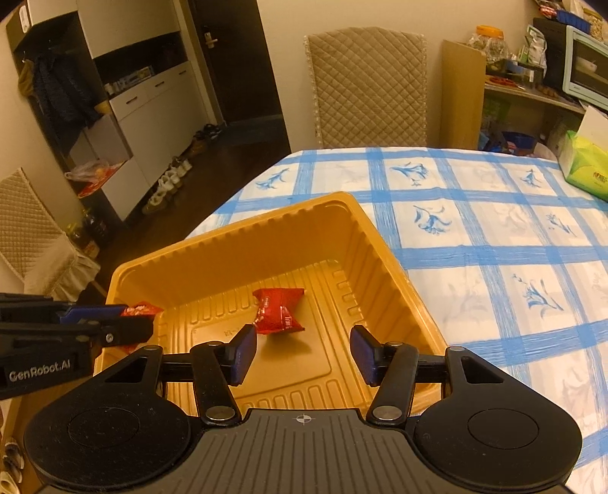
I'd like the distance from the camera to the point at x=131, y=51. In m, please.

1.477 m

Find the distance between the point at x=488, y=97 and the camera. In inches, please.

35.6 in

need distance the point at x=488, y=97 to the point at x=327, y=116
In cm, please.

75.3 cm

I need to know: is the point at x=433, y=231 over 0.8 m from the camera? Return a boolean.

false

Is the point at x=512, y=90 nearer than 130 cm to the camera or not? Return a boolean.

true

